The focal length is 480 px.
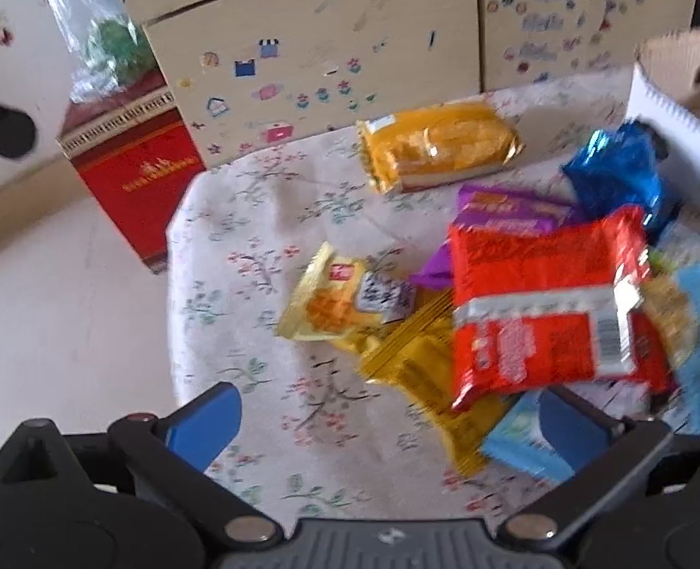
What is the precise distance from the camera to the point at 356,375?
0.267 meters

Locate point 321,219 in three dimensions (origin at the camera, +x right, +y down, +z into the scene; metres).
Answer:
(-0.021, -0.048, 0.352)

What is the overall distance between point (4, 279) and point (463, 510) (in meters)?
1.070

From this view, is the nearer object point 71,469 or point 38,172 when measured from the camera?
point 71,469

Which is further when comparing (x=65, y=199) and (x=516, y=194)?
(x=65, y=199)

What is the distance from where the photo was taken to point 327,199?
0.367 metres

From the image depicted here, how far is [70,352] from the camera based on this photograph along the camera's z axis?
0.710m

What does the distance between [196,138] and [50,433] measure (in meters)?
0.369

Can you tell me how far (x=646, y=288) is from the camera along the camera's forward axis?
7.88 inches

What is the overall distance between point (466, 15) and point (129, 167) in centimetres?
47.6

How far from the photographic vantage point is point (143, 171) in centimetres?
60.8

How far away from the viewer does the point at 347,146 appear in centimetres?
40.9

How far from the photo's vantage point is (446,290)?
262mm

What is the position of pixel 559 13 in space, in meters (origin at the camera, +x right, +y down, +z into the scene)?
(0.188, -0.250, 0.358)

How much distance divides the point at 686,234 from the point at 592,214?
64 mm

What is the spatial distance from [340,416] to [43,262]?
2.949ft

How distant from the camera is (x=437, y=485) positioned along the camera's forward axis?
0.726ft

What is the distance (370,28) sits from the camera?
35.1 cm

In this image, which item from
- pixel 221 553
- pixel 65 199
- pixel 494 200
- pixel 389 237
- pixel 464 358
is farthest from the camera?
pixel 65 199

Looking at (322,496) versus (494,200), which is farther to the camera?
(494,200)

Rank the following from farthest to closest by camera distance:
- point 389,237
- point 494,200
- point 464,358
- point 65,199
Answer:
point 65,199 → point 389,237 → point 494,200 → point 464,358

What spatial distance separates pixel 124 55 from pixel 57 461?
599 millimetres

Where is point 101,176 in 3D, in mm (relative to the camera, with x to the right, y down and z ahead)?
(-349, -146, 592)
